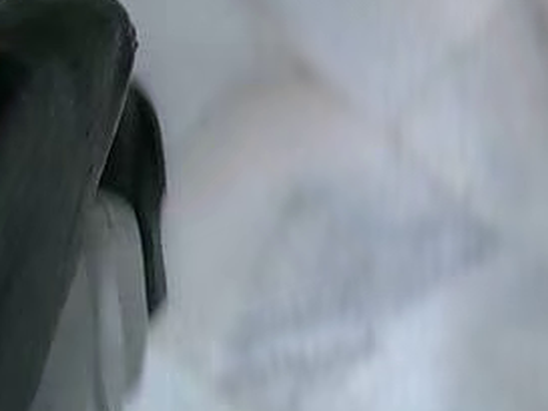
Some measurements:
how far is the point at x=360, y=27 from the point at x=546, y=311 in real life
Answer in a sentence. As the crow flies, the point at x=546, y=311 to the point at x=360, y=27 is 29cm.
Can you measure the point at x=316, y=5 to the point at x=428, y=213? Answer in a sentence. The Euclidean distance from the point at x=316, y=5 to the point at x=428, y=213 measures 20cm.
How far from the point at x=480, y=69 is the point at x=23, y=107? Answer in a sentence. Measured in 3D, the distance from the point at x=23, y=107 to the point at x=480, y=69 is 62cm.
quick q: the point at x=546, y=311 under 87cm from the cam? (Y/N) Y
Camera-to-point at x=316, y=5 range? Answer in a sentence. The point at x=316, y=5 is at a depth of 64cm.
